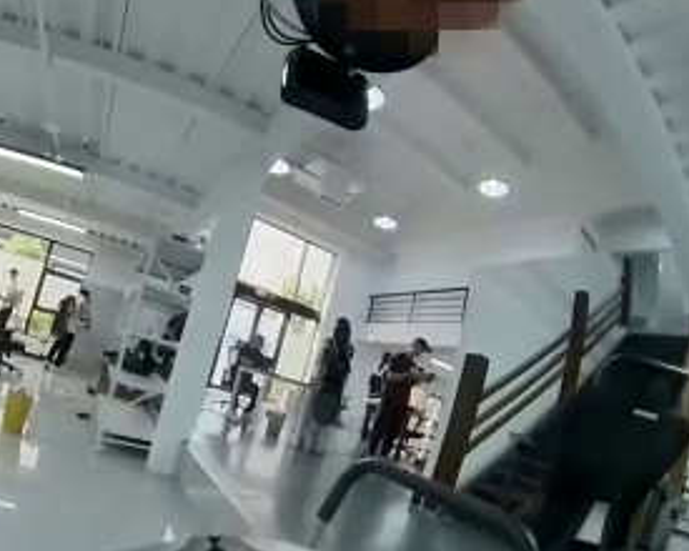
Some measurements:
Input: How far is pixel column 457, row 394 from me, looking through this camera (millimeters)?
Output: 3060
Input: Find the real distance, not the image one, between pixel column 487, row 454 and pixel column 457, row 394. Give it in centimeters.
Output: 85
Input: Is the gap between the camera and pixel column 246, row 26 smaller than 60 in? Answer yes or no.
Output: No.
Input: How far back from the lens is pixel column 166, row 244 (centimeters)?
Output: 296
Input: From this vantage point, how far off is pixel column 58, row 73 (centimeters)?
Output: 242
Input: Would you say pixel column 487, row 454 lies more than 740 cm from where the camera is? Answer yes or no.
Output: No.
